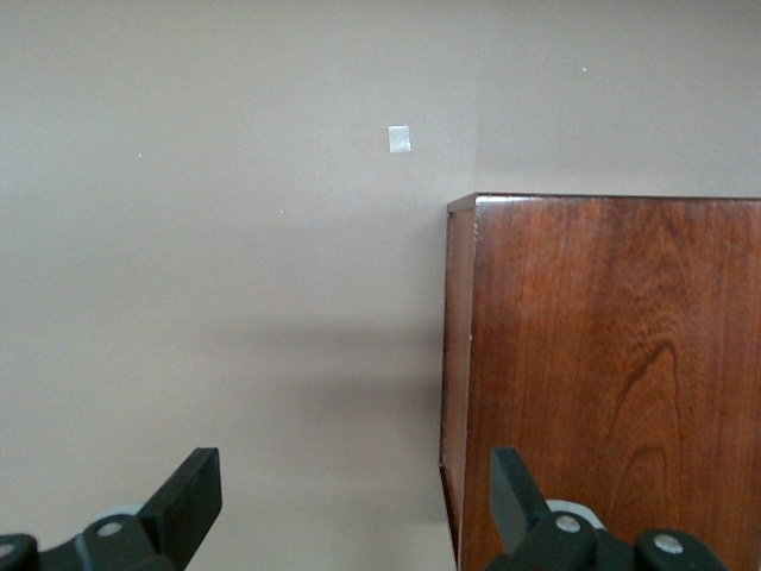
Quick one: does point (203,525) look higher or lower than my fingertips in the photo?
In the photo, point (203,525) appears lower than the fingertips.
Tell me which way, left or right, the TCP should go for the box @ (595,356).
Right, I think.
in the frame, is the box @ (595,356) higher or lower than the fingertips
In the frame, the box @ (595,356) appears higher than the fingertips.
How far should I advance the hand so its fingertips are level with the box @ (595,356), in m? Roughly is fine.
Approximately 0.20 m.
